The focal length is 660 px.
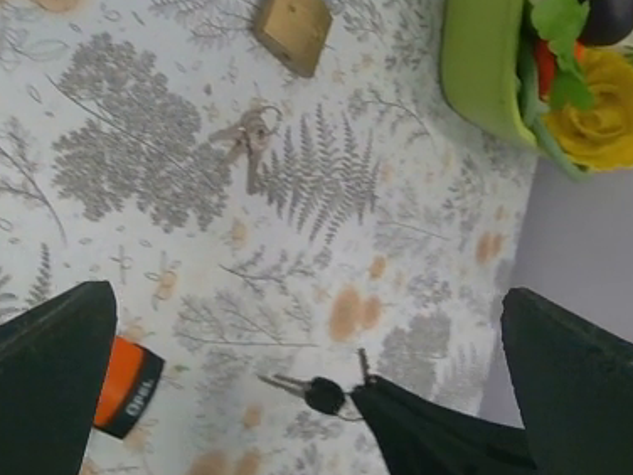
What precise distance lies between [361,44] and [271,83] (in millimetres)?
105

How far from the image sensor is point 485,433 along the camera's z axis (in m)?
0.35

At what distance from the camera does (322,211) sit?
0.48 m

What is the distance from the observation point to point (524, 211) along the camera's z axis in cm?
84.9

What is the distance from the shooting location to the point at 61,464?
121 mm

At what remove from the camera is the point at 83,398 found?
0.433 feet

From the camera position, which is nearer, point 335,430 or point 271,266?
point 271,266

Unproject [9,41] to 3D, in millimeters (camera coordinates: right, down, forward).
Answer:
(-131, -83, 276)

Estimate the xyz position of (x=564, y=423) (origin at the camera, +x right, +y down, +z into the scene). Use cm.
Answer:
(4.2, 3.2, 11.3)

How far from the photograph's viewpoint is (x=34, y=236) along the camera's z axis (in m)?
0.30

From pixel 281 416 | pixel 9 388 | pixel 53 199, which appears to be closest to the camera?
pixel 9 388

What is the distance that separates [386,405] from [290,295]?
128 millimetres

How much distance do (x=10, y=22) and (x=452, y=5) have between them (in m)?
0.41

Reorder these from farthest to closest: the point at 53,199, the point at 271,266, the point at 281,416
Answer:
the point at 281,416
the point at 271,266
the point at 53,199

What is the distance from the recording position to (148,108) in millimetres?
342

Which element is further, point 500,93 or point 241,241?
point 500,93

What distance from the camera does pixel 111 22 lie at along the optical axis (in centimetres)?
31.5

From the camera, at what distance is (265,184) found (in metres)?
0.43

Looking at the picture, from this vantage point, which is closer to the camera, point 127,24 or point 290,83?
point 127,24

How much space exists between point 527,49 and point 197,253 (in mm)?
335

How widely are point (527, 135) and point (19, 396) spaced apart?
541mm

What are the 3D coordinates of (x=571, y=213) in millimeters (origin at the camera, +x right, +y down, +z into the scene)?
(329, -32, 853)

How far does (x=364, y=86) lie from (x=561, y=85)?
160mm
